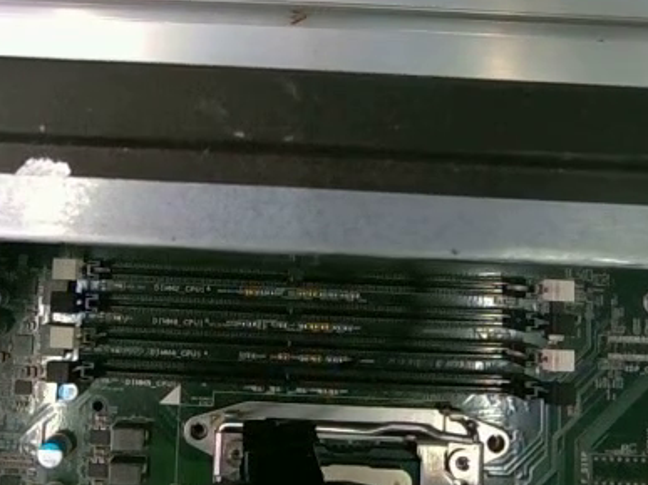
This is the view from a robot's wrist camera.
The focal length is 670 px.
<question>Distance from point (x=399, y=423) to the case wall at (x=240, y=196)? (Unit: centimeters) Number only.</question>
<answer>16.4</answer>
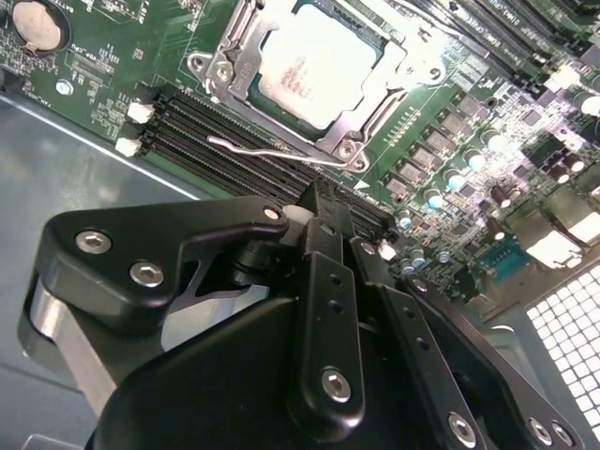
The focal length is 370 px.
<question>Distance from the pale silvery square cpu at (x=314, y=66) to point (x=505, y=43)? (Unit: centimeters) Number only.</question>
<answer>8.2</answer>
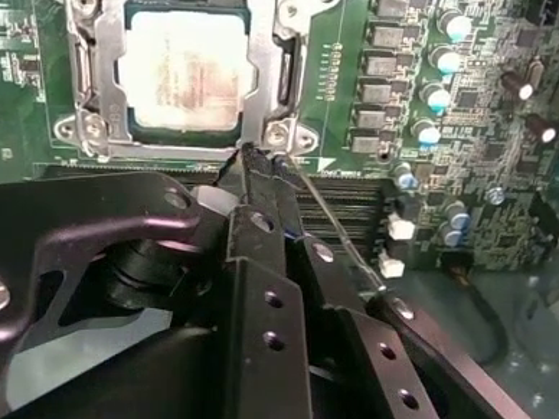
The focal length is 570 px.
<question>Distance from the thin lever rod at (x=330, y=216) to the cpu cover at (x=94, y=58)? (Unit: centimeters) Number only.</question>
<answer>11.1</answer>
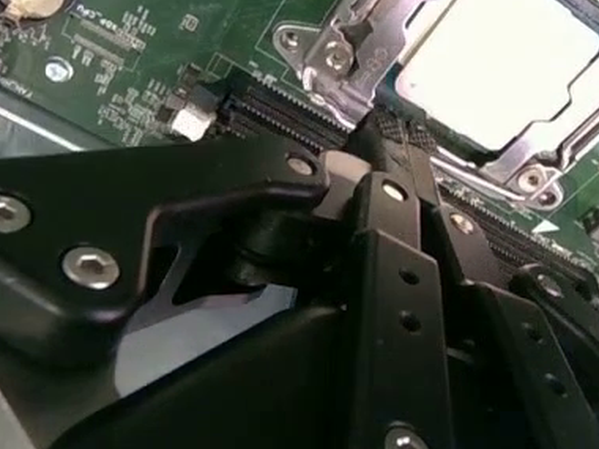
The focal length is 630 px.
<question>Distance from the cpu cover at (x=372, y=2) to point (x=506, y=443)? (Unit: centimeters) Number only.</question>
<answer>11.2</answer>
